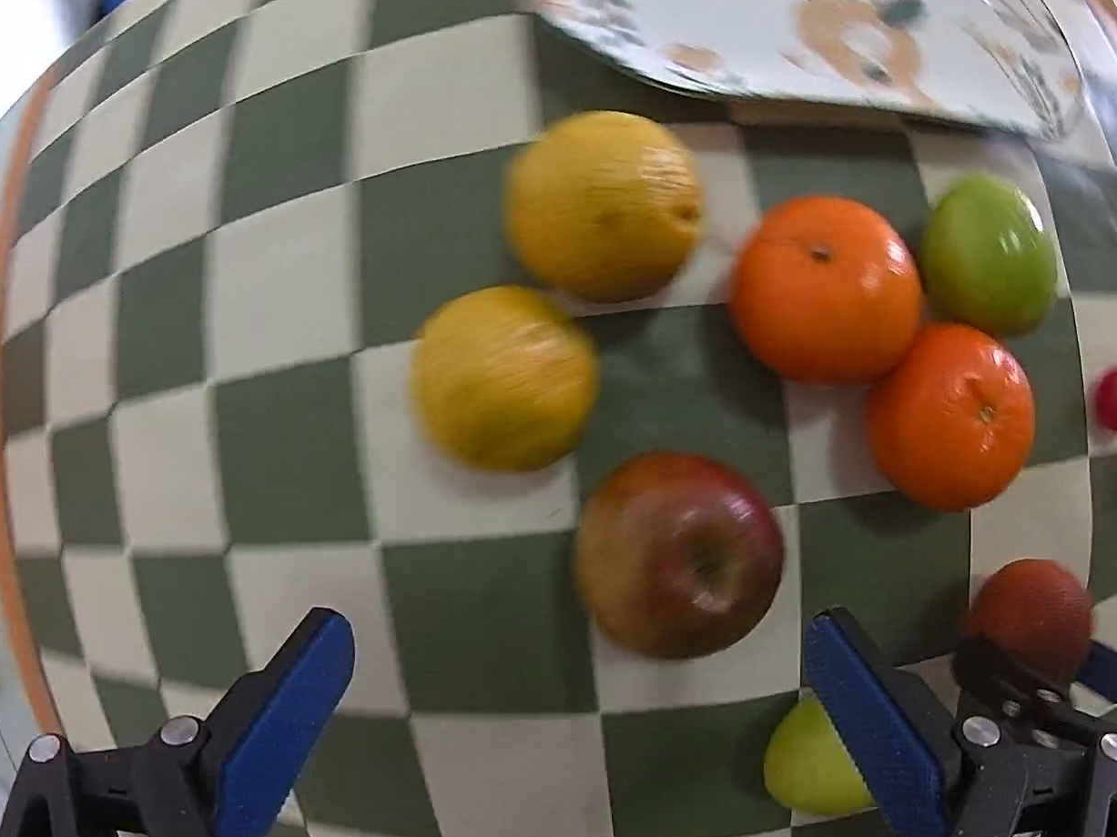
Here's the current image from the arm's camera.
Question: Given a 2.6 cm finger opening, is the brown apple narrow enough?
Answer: nope

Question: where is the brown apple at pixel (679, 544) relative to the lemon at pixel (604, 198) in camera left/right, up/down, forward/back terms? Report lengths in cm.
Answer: 2.0 cm to the right, 9.6 cm down, 0.3 cm forward

